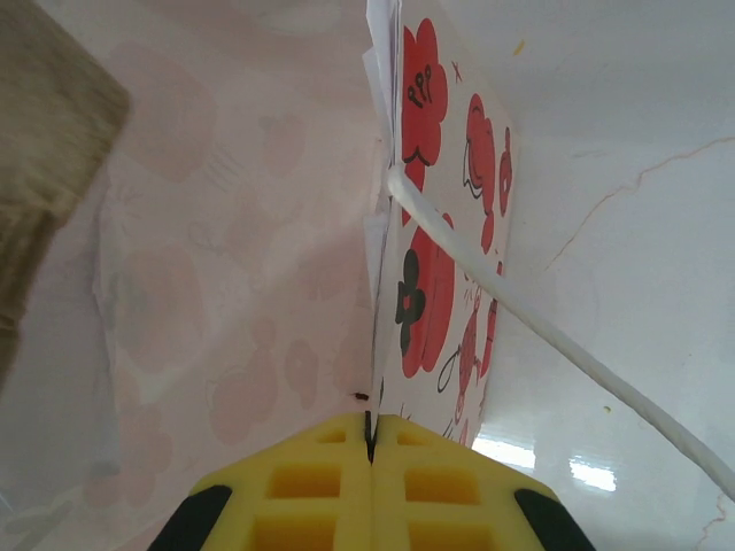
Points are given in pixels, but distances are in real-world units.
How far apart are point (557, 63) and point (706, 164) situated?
116 millimetres

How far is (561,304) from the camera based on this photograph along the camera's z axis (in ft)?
1.03

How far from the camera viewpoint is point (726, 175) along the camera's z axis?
280 mm

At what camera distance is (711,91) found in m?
0.28

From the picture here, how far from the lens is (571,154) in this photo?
1.013 ft

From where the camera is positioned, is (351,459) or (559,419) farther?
(559,419)

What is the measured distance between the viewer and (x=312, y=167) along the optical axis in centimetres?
34.4

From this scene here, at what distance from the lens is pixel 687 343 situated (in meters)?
0.29

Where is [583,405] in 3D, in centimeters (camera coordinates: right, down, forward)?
(15.1, 9.0, 31.0)

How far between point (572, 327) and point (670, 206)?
0.328ft

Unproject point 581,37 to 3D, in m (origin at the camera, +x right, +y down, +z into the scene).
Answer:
(0.147, -0.162, 0.304)

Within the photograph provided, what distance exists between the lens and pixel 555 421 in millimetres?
316

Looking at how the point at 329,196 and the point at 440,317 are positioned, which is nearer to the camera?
the point at 440,317

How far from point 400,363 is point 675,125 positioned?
0.29 m

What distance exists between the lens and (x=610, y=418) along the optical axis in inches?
12.00

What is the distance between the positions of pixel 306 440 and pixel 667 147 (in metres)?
0.32

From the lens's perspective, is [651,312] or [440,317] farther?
[651,312]
